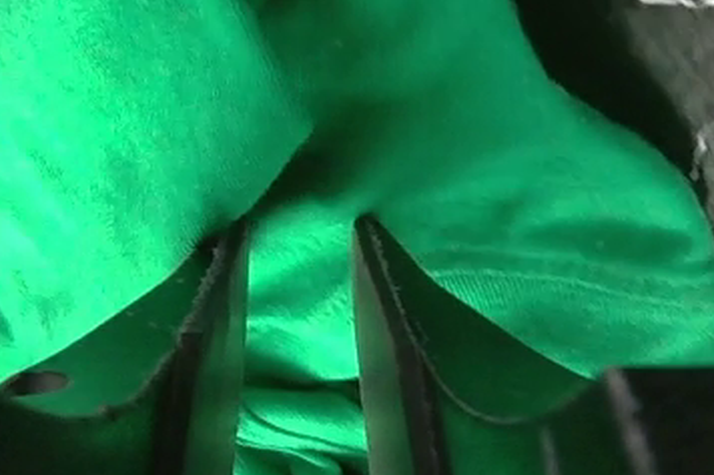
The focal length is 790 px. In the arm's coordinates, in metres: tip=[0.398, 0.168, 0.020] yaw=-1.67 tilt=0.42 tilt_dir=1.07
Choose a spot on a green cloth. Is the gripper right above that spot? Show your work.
Green cloth: pixel (261, 23)
Where the gripper would land: (297, 235)
Offset right in the picture: about -0.005 m
Offset up in the picture: about 0.047 m
Picture right, in the arm's axes = (cos(yaw), sin(yaw)) = (cos(-1.67), sin(-1.67)) = (-0.099, -0.995)
Picture up, in the arm's axes = (-sin(yaw), cos(yaw)) = (0.995, -0.099)
Move = offset right * picture right + offset up * picture up = -0.005 * (-0.099, -0.995) + 0.047 * (0.995, -0.099) = (0.047, 0.000) m
New position = tip + move = (0.398, 0.168) + (0.047, 0.000) = (0.445, 0.168) m
Length of the move = sqrt(0.047^2 + 0.000^2) = 0.047 m
Lined up (within 0.02 m)? 0.047 >= 0.02, so no
